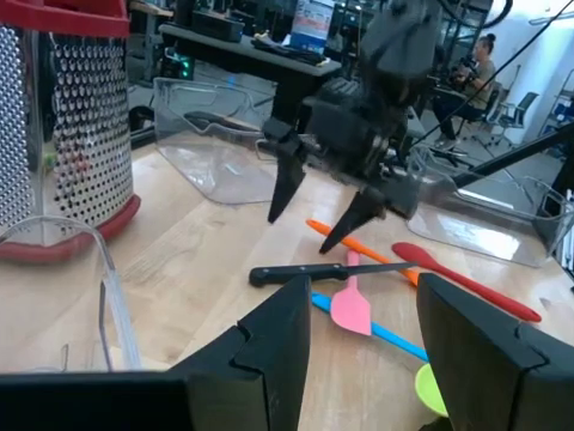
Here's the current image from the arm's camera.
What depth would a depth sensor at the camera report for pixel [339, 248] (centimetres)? 48.9
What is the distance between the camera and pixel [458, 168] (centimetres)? 70.6
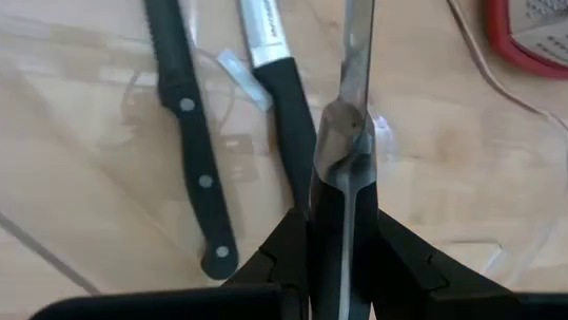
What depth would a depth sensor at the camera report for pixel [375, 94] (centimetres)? 21.5
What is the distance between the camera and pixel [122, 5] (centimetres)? 15.9
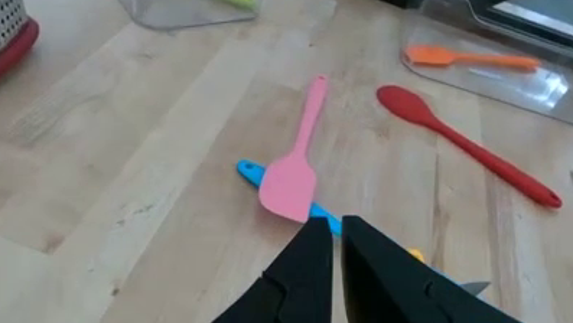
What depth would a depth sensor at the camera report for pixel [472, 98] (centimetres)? 52.0
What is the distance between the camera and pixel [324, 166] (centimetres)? 38.4
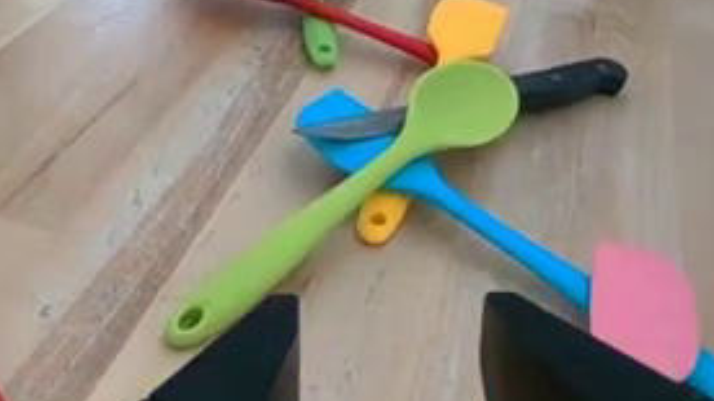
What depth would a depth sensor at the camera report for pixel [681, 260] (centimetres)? 36.0
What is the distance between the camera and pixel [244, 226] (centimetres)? 33.0
